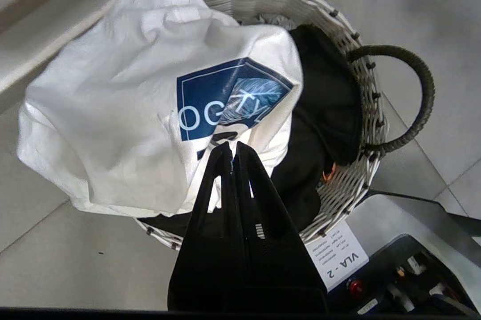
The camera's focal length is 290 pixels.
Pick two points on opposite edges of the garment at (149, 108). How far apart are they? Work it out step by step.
True size ≈ 24.7 cm
Opposite edges: (21, 108), (291, 108)
Size in the image = 291 - 21 = 270 px
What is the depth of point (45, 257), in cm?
65.9
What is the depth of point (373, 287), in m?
0.502
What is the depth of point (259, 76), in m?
0.230
